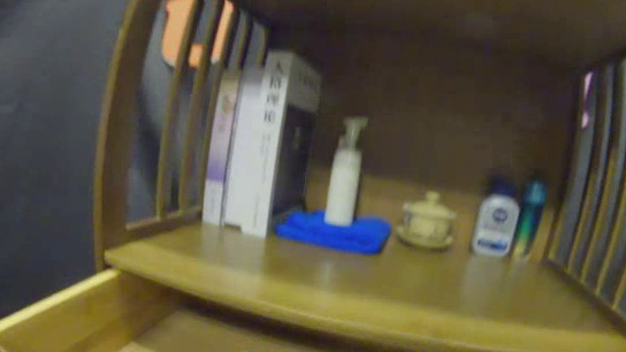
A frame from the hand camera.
How much distance separates the camera from the blue cloth? Roughly is fine.
Answer:
472 mm.
Is the distance from the camera to the spot at pixel column 239, row 227 smaller than the distance from the camera to the spot at pixel column 105, row 231? Answer yes or no.
Answer:
No.
How much distance separates the camera from the small lidded pot? Roughly is fine.
Answer:
501 mm.
Measure the spot at pixel column 86, row 90 to the spot at pixel column 280, row 293, straight line. Roughly is fine.
Answer:
1079 mm.
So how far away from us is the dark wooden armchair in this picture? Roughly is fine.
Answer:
I don't see a dark wooden armchair.
Tell me how far into the scene the wooden drawer at column 52, row 334 sits, measured from the camera. Roughly is fine.
Answer:
225 mm.
